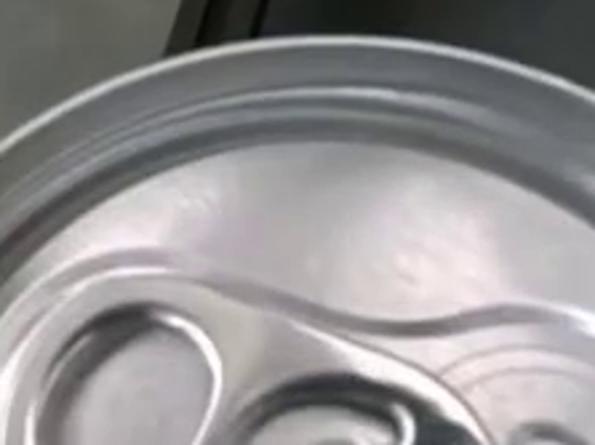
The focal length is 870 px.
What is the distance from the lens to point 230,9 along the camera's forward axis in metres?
0.223

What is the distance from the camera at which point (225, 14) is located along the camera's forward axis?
8.76 inches

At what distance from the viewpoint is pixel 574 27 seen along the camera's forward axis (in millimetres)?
223

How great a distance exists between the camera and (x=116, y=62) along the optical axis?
1.301m

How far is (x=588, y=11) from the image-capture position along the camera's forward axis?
225mm

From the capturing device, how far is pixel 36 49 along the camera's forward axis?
1316 mm
